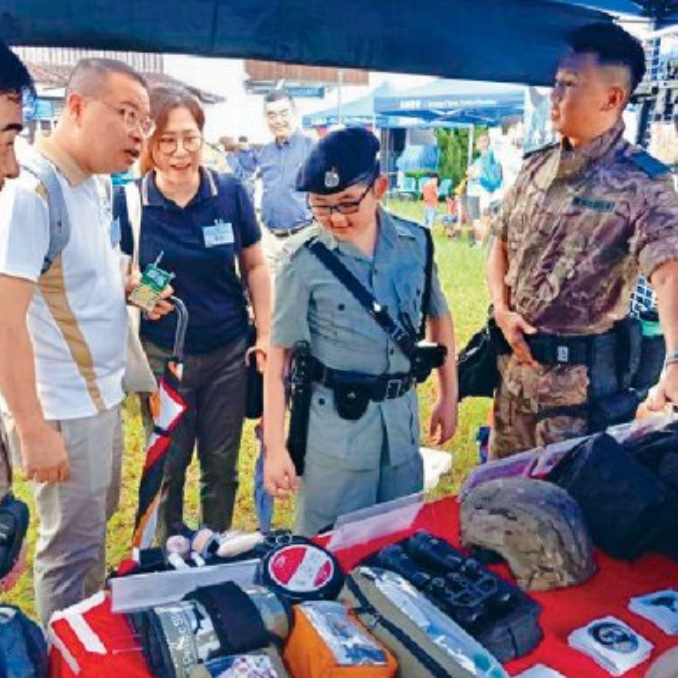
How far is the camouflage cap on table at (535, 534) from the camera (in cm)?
175.5
